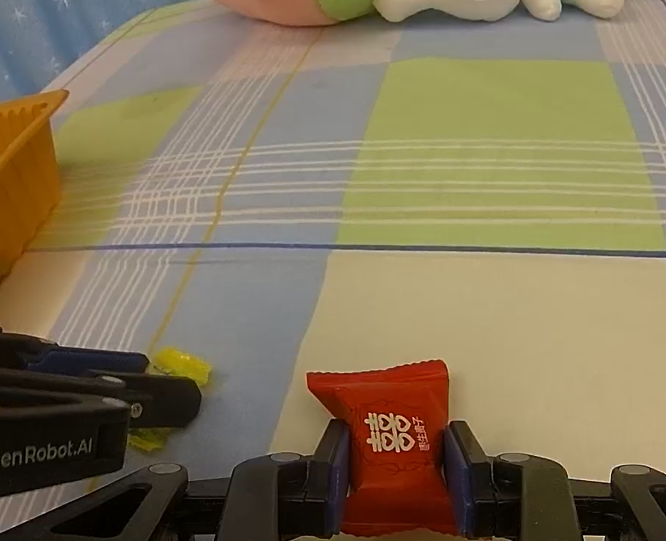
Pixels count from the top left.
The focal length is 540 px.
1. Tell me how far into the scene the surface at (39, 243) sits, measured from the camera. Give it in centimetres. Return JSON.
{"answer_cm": 32.5}
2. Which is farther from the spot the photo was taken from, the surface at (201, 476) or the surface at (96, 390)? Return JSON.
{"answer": "surface at (201, 476)"}
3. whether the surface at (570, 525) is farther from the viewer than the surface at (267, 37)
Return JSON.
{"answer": false}
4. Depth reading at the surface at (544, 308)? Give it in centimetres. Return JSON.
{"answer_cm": 19.9}
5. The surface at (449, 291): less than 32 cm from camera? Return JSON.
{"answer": true}
